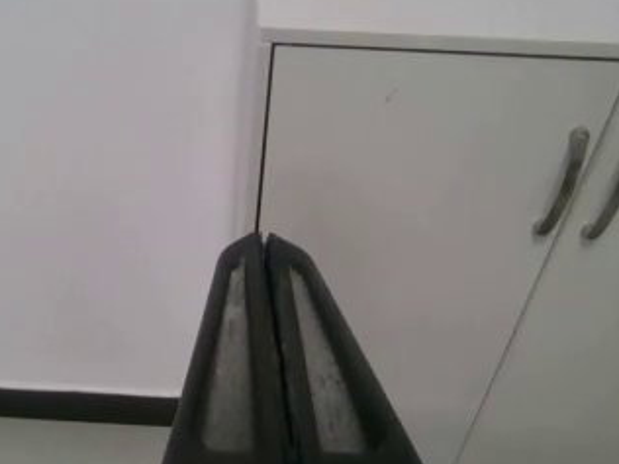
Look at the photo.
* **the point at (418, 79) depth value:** 0.43 m
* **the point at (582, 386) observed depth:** 0.62 m
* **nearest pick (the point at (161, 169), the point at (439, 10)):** the point at (439, 10)
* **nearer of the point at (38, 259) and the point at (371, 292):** the point at (371, 292)
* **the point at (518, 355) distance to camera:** 0.59 m
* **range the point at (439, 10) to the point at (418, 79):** 0.06 m
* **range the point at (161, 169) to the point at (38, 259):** 0.22 m
